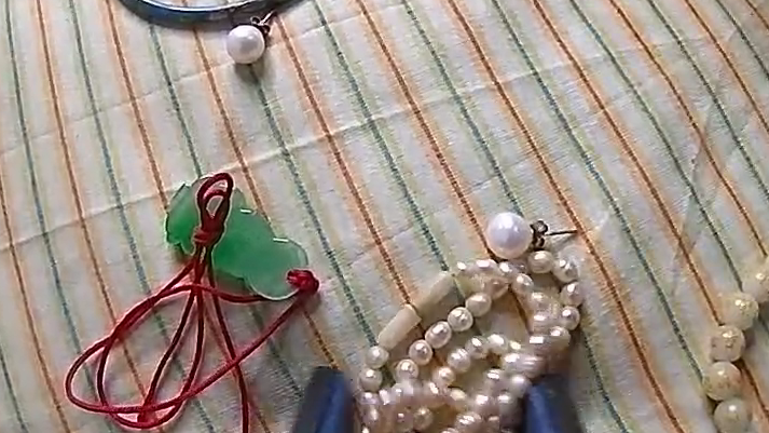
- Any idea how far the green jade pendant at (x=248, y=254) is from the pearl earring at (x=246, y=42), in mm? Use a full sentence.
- The distance separating the green jade pendant at (x=248, y=254) and the pearl earring at (x=246, y=42) is roughly 46 millimeters.
